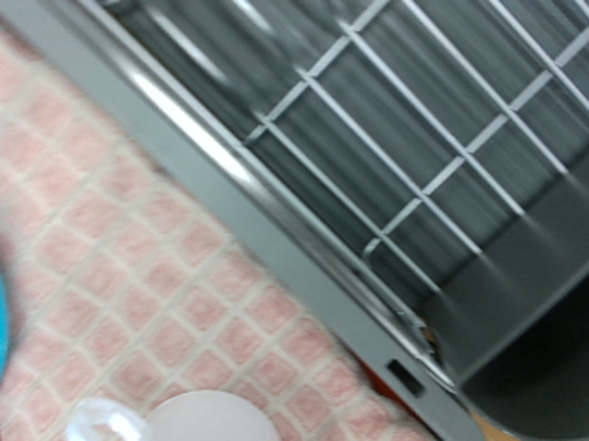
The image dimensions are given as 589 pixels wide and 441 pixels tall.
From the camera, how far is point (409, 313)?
0.887 feet

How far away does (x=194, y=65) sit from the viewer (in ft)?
0.984

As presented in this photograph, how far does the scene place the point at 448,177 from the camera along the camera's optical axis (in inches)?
12.00

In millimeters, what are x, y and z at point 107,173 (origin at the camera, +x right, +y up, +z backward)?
(-85, 20, -244)

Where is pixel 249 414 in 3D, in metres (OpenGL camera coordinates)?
(-0.025, -0.089, -0.256)

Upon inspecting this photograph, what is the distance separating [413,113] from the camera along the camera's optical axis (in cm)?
30.2

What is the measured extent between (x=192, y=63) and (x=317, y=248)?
136 millimetres

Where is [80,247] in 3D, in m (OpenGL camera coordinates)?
(-0.100, -0.012, -0.254)

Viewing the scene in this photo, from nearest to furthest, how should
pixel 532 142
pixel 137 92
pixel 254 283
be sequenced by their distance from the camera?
pixel 137 92
pixel 254 283
pixel 532 142

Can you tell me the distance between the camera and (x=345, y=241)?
30.8 centimetres

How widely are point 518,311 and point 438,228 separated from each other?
0.347 feet

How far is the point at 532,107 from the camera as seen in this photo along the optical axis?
0.979 ft

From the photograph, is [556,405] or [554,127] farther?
[554,127]

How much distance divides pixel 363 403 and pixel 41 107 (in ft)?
0.616

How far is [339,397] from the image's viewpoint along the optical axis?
0.827 ft

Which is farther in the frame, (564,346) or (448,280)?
(448,280)

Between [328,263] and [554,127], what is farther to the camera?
[554,127]

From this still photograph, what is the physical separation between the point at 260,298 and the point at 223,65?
0.424ft

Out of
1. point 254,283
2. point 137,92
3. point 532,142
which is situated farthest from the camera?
point 532,142

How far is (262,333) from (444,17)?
0.607 ft

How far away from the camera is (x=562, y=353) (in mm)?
256

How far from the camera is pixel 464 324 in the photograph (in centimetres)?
23.9

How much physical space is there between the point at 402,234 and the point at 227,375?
121 mm
